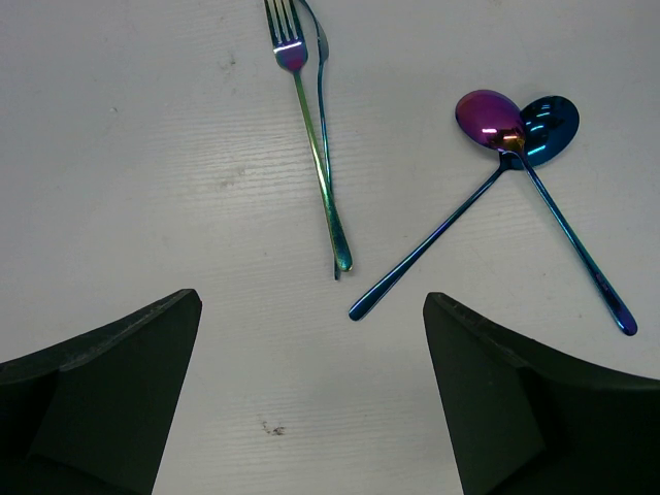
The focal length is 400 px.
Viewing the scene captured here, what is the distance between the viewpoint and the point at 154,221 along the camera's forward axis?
299 mm

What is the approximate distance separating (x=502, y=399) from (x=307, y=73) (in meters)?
0.271

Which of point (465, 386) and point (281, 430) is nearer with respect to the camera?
point (465, 386)

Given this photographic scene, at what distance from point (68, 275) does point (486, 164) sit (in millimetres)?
321

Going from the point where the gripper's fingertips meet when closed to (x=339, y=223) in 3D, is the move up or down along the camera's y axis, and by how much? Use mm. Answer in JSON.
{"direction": "up", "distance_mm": 39}

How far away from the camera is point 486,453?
9.4 cm

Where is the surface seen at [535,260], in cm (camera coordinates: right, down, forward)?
(15.0, 0.5, 28.7)

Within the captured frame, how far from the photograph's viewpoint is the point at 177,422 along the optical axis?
0.299 meters

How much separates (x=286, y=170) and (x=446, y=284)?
0.142 m

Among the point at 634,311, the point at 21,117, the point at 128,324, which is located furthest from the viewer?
the point at 21,117

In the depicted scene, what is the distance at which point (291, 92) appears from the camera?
0.296 meters

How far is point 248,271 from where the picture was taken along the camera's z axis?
0.296 meters

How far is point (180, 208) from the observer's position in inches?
11.74

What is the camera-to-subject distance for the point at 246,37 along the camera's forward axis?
11.70 inches

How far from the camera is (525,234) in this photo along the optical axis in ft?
0.944

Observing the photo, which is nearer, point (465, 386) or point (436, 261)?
point (465, 386)

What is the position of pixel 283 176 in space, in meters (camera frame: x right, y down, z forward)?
(-0.031, -0.056, 0.295)

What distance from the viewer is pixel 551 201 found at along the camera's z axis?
28.5 cm

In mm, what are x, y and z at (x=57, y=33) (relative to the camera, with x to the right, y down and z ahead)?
(-205, -168, 304)

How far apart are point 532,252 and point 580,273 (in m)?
0.037

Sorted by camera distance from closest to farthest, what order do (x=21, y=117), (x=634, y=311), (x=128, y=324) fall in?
(x=128, y=324)
(x=634, y=311)
(x=21, y=117)

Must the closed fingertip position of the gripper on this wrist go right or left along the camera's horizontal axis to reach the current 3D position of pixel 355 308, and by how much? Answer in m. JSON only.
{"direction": "right", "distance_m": 0.027}

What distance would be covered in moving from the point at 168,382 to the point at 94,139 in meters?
0.253

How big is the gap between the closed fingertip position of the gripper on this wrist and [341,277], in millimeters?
145

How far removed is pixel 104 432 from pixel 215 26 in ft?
0.980

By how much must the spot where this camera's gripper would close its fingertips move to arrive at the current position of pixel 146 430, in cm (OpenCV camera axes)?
(-4.3, 3.1, -4.1)
